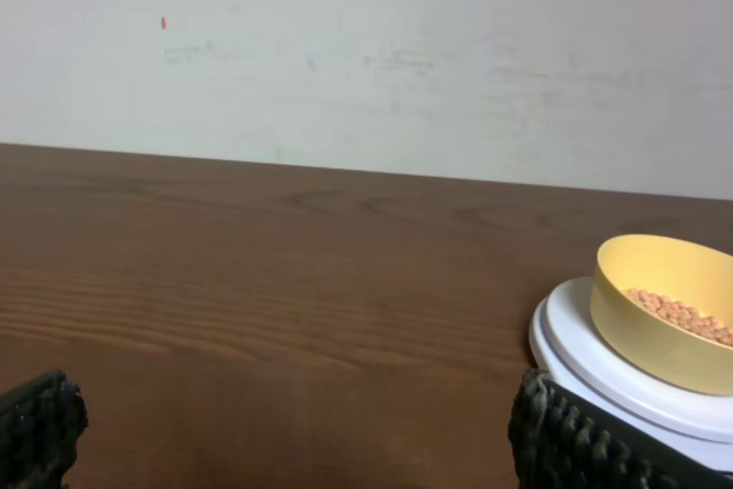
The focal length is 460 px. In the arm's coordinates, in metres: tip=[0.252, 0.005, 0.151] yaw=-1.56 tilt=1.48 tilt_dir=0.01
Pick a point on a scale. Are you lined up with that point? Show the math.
Scale: at (615, 375)
Going straight down, the gripper lands: below the image
Offset right in the image ≈ 0.195 m
Offset up in the image ≈ 0.130 m
Image right, in the arm's axes = (cos(yaw), sin(yaw)) = (cos(-1.56), sin(-1.56)) = (0.011, -1.000)
Image up, in the arm's axes = (-sin(yaw), cos(yaw)) = (1.000, 0.011)
Move = offset right × image right + offset up × image up = 0.195 × (0.011, -1.000) + 0.130 × (1.000, 0.011) = (0.132, -0.194) m
New position = tip + move = (0.252, 0.005) + (0.132, -0.194) = (0.384, -0.189) m
Length of the move = √(0.132² + (-0.194)²) = 0.235 m
Lined up (within 0.02 m)? 0.235 ≥ 0.02, so no
